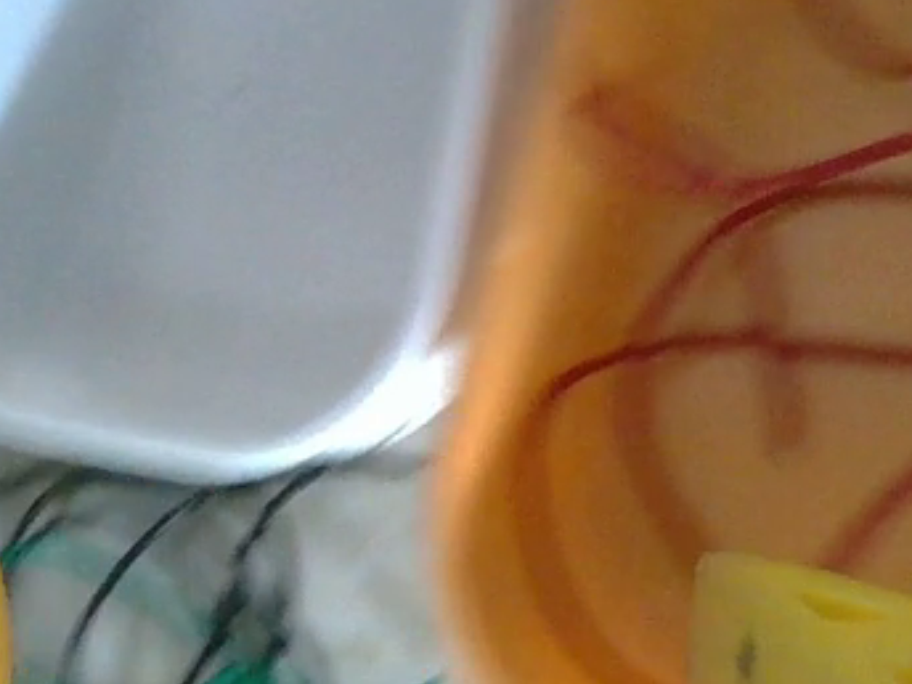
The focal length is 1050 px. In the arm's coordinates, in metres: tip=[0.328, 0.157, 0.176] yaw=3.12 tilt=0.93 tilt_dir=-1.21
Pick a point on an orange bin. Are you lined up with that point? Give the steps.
Orange bin: pixel (534, 364)
Where the gripper would land if lowered vertically: (676, 623)
Error right in the image ≈ -0.018 m
Error up in the image ≈ 0.053 m
Image right, in the arm's axes = (cos(yaw), sin(yaw)) = (cos(3.12), sin(3.12)) = (-1.000, 0.022)
Image up, in the arm's axes = (-sin(yaw), cos(yaw)) = (-0.022, -1.000)
Move = error right * image right + error up * image up = -0.018 * (-1.000, 0.022) + 0.053 * (-0.022, -1.000) = (0.017, -0.053) m
Target = tip + move = (0.328, 0.157) + (0.017, -0.053) = (0.345, 0.104) m
Length of the move = sqrt(0.017^2 + (-0.053)^2) = 0.056 m
Lined up (within 0.02 m)? 0.056 >= 0.02, so no
